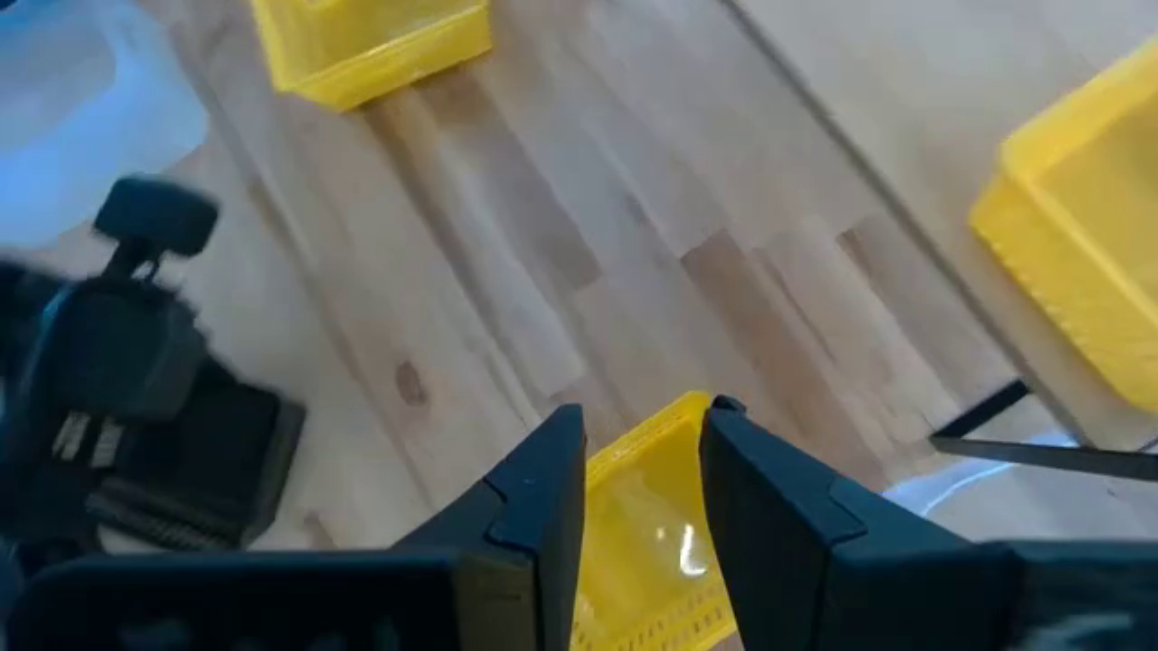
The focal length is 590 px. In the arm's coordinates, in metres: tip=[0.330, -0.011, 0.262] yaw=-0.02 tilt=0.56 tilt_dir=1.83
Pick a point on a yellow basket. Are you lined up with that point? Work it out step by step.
Yellow basket: at (417, 44)
Spot straight below the gripper: (678, 430)
Error right in the image ≈ -0.166 m
Error up in the image ≈ 0.252 m
Image right, in the arm's axes = (cos(yaw), sin(yaw)) = (cos(-0.02), sin(-0.02)) = (1.000, -0.020)
Image up, in the arm's axes = (-sin(yaw), cos(yaw)) = (0.020, 1.000)
Move = error right × image right + error up × image up = -0.166 × (1.000, -0.020) + 0.252 × (0.020, 1.000) = (-0.161, 0.255) m
Goal = tip + move = (0.330, -0.011) + (-0.161, 0.255) = (0.169, 0.244) m
Distance to move = √((-0.161)² + 0.255²) = 0.302 m
Lined up (within 0.02 m)? 0.302 ≥ 0.02, so no
